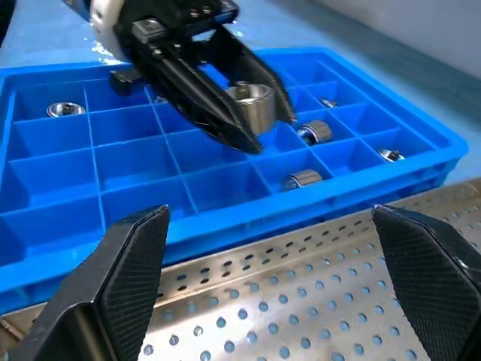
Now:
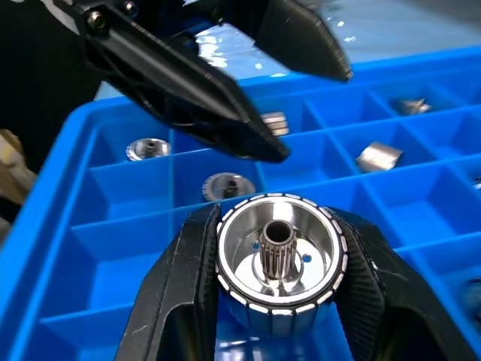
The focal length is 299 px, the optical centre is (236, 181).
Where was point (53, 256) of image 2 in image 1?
out of view
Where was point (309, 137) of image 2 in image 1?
hidden
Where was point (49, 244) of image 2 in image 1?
out of view
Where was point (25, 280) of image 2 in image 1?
out of view
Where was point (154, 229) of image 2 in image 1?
[77, 162]
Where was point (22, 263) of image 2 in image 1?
out of view
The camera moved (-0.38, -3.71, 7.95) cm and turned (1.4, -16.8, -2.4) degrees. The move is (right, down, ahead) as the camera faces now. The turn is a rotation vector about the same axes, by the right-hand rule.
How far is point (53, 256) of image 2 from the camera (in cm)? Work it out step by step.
In image 1: out of view, so can't triangulate
Depth by eye ≈ 13.0 cm
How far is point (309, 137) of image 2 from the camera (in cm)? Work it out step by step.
In image 1: hidden, so can't triangulate
Depth by eye ≈ 19.4 cm
